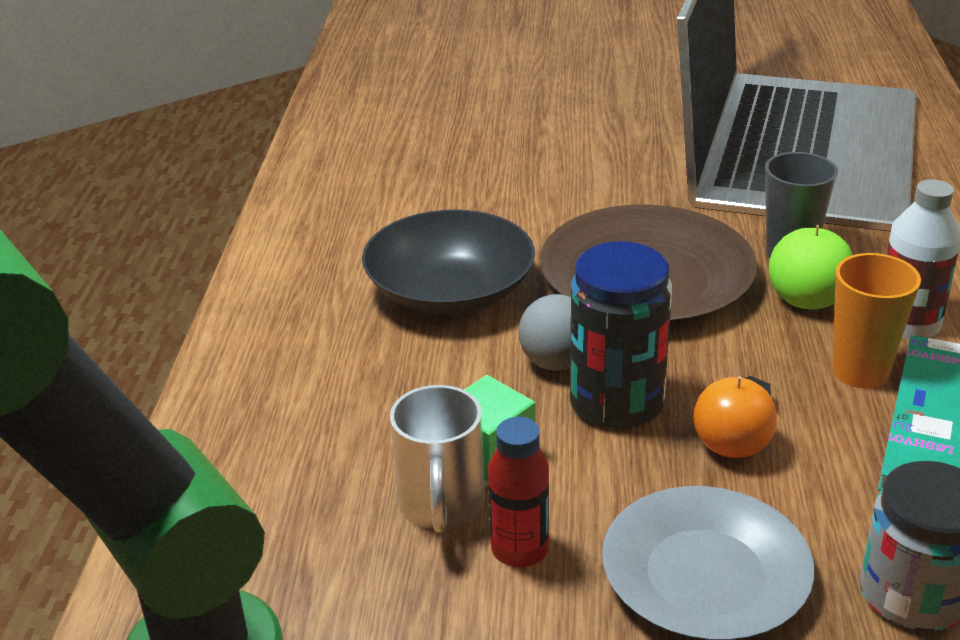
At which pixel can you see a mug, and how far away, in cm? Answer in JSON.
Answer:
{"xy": [440, 460], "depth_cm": 90.6}

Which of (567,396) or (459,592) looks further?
(567,396)

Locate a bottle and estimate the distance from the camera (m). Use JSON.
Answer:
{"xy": [928, 253], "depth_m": 1.081}

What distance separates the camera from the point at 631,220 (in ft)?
4.217

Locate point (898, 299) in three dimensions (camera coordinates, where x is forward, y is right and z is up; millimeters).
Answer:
(1014, 337, 17)

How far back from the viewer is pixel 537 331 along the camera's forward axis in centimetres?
107.3

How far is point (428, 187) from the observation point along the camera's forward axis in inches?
54.68

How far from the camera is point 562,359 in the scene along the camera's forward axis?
1.077 metres

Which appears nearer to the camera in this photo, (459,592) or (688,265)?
(459,592)

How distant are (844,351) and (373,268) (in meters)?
0.438

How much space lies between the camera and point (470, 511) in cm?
95.7

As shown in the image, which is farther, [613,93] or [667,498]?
[613,93]

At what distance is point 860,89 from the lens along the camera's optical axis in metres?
1.530

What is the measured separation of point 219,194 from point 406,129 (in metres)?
1.739

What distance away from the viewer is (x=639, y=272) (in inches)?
38.60

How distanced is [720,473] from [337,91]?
2.691ft

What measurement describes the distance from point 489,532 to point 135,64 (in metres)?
2.849

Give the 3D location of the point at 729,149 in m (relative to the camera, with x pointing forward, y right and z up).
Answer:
(1.412, 0.280, 0.191)

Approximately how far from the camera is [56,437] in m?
0.650
